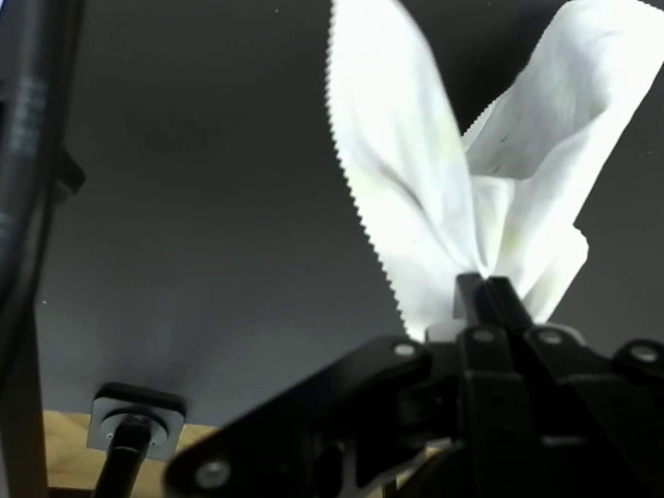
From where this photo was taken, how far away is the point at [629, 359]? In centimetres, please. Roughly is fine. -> The point at [629, 359] has a depth from the camera of 11 cm.
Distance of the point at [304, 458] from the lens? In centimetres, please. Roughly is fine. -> The point at [304, 458] sits 9 cm from the camera.
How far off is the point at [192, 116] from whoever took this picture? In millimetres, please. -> The camera is separated from the point at [192, 116] by 359 mm.
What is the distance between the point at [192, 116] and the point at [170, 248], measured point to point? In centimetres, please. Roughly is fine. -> The estimated distance from the point at [170, 248] to the point at [192, 116] is 10 cm.
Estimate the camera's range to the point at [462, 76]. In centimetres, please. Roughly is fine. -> In this image, the depth of the point at [462, 76] is roughly 34 cm.
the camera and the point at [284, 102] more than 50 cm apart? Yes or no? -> No
